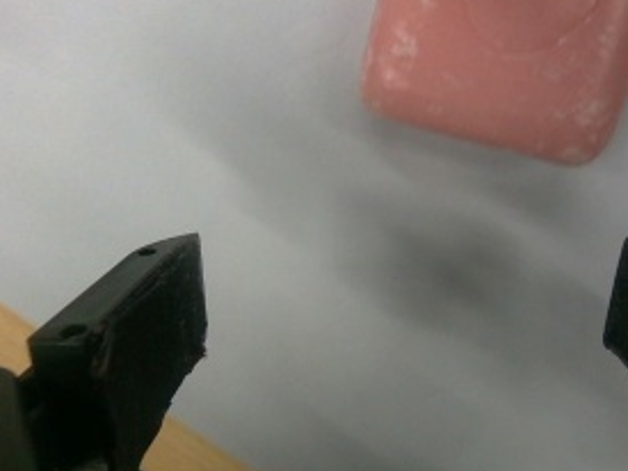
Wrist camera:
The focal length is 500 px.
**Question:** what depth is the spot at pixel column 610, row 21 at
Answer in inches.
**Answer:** 3.4in

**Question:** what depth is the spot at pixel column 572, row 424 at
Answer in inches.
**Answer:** 5.4in

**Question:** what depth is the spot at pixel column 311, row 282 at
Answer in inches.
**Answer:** 5.6in

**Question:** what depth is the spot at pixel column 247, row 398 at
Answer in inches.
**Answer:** 6.2in

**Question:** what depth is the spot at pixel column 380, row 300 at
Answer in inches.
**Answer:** 5.5in

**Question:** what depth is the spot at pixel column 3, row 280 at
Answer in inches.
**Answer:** 6.4in

